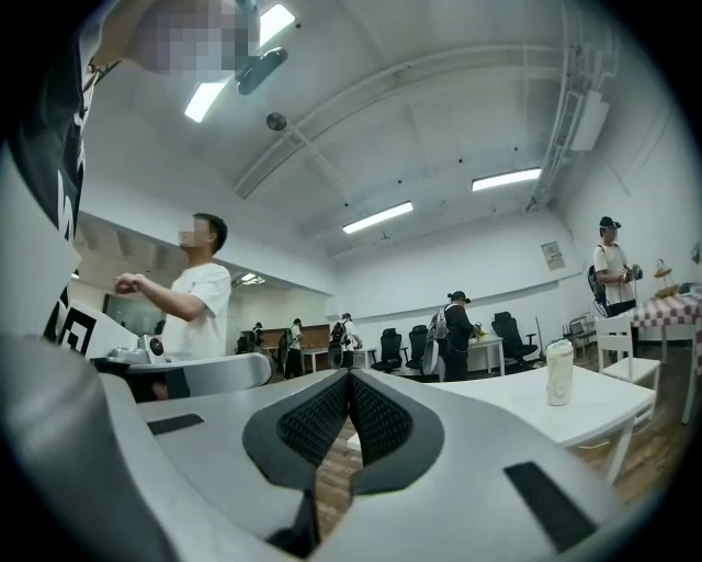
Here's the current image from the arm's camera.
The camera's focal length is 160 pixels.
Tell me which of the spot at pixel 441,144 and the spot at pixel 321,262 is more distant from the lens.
the spot at pixel 321,262
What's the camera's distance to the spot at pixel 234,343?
5.66 meters
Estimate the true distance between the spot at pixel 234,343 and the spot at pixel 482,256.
8.36 meters
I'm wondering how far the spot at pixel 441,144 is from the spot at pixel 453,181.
0.75 meters
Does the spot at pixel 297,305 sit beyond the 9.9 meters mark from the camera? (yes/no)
no
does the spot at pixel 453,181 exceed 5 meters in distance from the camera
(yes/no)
no
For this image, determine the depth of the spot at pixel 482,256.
2.71 meters
